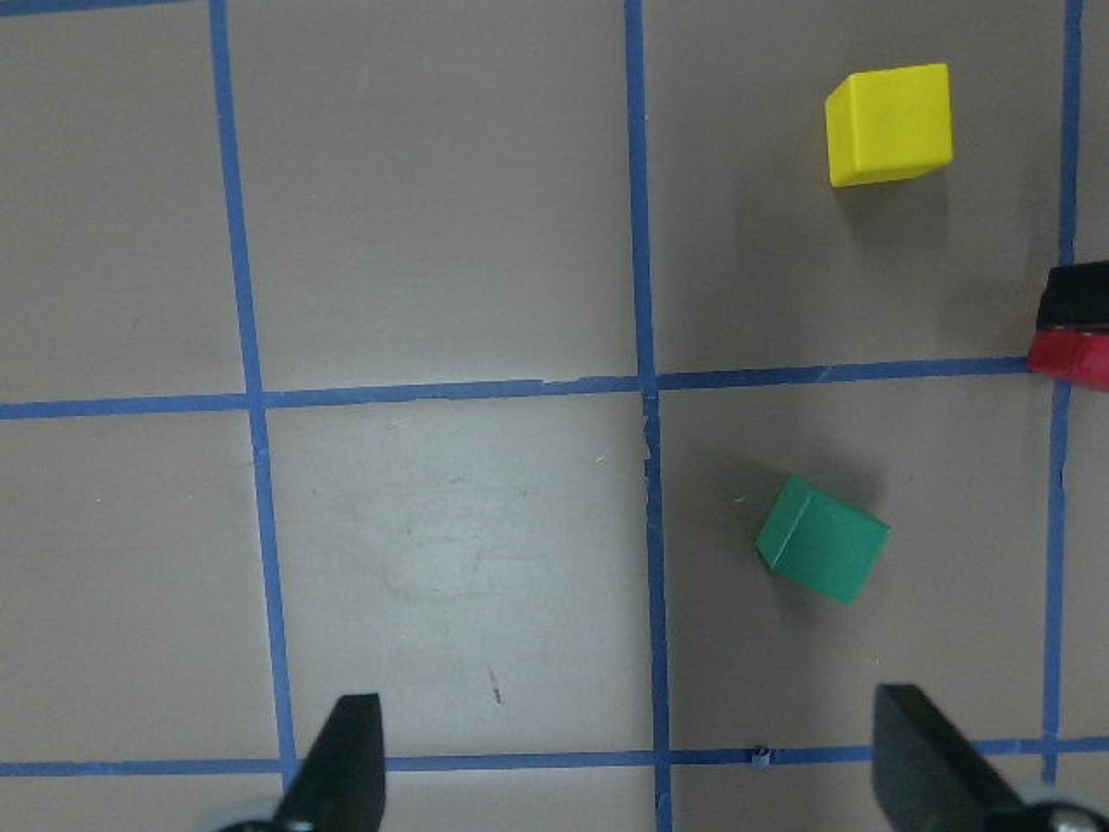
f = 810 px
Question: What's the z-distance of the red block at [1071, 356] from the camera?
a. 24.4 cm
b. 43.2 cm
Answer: b

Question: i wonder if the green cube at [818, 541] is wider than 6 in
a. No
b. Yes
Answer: a

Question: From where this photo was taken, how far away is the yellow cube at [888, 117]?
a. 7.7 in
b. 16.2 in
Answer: b

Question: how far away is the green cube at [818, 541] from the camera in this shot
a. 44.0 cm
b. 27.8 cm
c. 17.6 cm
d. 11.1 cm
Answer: a

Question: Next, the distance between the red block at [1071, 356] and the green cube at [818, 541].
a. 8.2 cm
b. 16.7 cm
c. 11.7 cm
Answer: b

